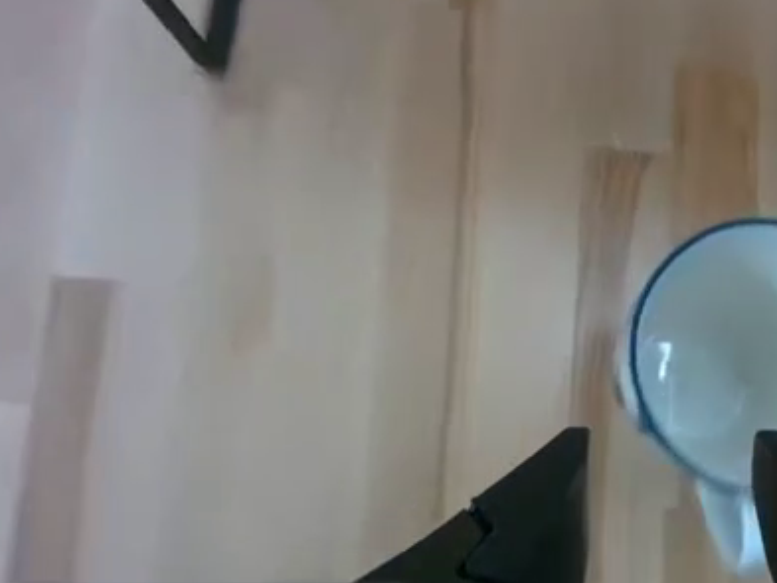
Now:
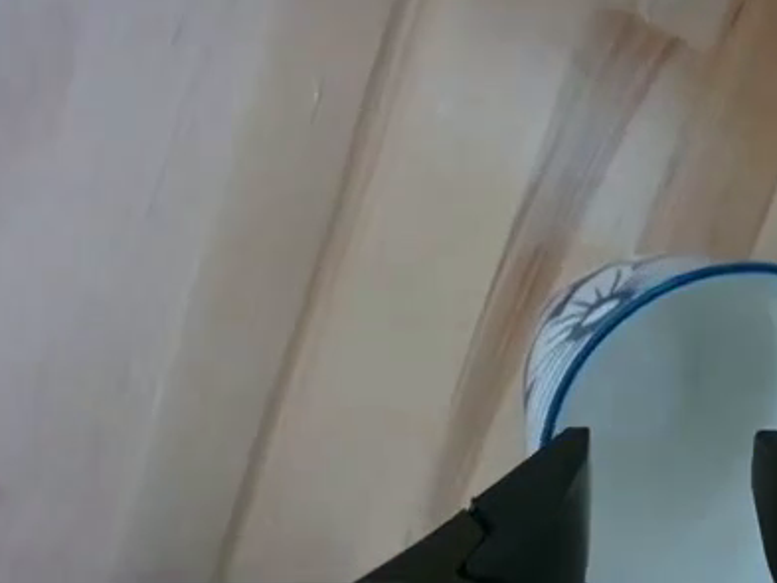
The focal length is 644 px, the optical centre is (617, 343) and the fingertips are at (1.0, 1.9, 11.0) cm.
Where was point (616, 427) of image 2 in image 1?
[697, 420]
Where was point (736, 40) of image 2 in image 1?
[689, 139]
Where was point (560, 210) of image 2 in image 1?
[604, 297]
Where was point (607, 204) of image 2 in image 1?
[637, 282]
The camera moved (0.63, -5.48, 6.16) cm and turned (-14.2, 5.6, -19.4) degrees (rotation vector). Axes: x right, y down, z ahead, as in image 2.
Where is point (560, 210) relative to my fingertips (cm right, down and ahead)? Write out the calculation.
Same point in image 1: (604, 297)
Lens distortion: small
Corrected for the turn = (604, 297) rotated by (14.2, -5.6, 19.4) degrees = (584, 120)
Disparity in y = 120 - 210 = -90 px
Pixels from centre = 120 - 343 = -223 px
Depth = (focal length * move down - pixels from centre * move ahead) / disparity = (644 * (-5.48) - (-223) * 6.16) / (-90) = (-3529.12 - (-1373.68)) / (-90) = -2155.44 / (-90) = 23.9 cm
Right of the camera = (x - centre x) * depth / focal length = (560 - 617) * 23.9 / 644 = -2.1 cm
Down from the camera = (y - centre y) * depth / focal length = (210 - 343) * 23.9 / 644 = -4.9 cm
Offset = (right, down, depth) - fingertips = (-2.1, -4.9, 23.9) - (1.0, 1.9, 11.0) = (-3.1, -6.8, 12.9) cm
Would closing now pinch that exact spot? no
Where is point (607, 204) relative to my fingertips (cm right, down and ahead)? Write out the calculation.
Same point in image 1: (637, 282)
Lens distortion: small
Corrected for the turn = (637, 282) rotated by (14.2, -5.6, 19.4) degrees = (622, 117)
Disparity in y = 117 - 204 = -87 px
Pixels from centre = 117 - 343 = -226 px
Depth = (focal length * move down - pixels from centre * move ahead) / disparity = (644 * (-5.48) - (-226) * 6.16) / (-87) = (-3529.12 - (-1392.16)) / (-87) = -2136.96 / (-87) = 24.6 cm
Right of the camera = (x - centre x) * depth / focal length = (607 - 617) * 24.6 / 644 = -0.4 cm
Down from the camera = (y - centre y) * depth / focal length = (204 - 343) * 24.6 / 644 = -5.3 cm
Offset = (right, down, depth) - fingertips = (-0.4, -5.3, 24.6) - (1.0, 1.9, 11.0) = (-1.4, -7.2, 13.6) cm
Would closing now pinch that exact spot? no
